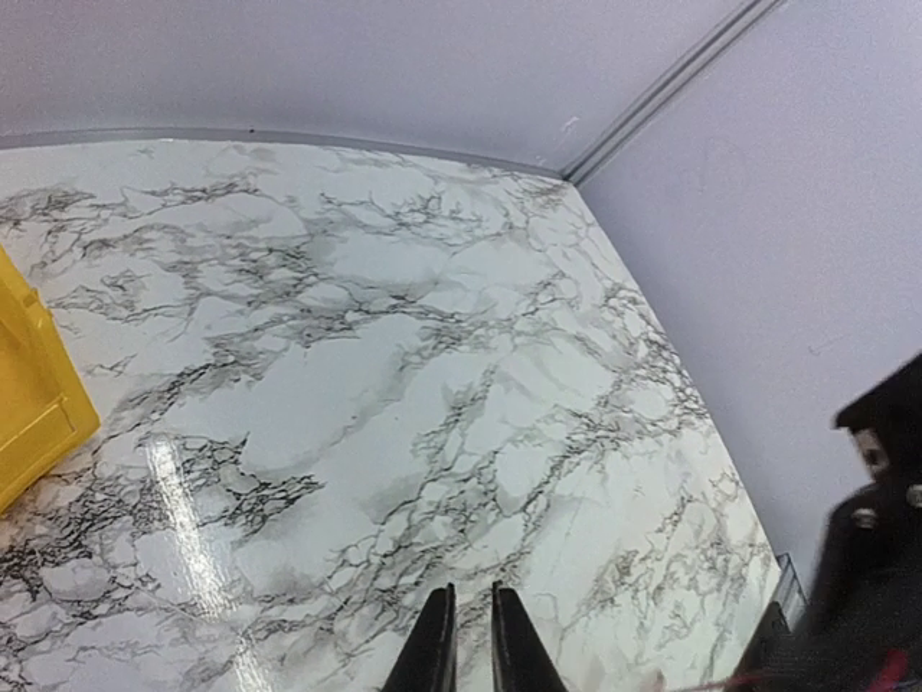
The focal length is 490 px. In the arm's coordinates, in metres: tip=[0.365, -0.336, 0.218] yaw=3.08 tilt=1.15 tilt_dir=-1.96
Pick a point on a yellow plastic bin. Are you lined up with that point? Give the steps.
Yellow plastic bin: pixel (49, 418)
Spot straight below the gripper: (268, 623)
Gap right in the picture ≈ -0.140 m
Gap up in the picture ≈ 0.068 m
Picture right, in the arm's axes = (cos(yaw), sin(yaw)) = (cos(3.08), sin(3.08)) = (-0.998, 0.062)
Picture up, in the arm's axes = (-sin(yaw), cos(yaw)) = (-0.062, -0.998)
Move = gap right × picture right + gap up × picture up = -0.140 × (-0.998, 0.062) + 0.068 × (-0.062, -0.998) = (0.136, -0.077) m
New position = tip + move = (0.365, -0.336) + (0.136, -0.077) = (0.501, -0.413) m
Length of the move = √(0.136² + (-0.077)²) = 0.156 m
Lined up (within 0.02 m)? 0.156 ≥ 0.02, so no
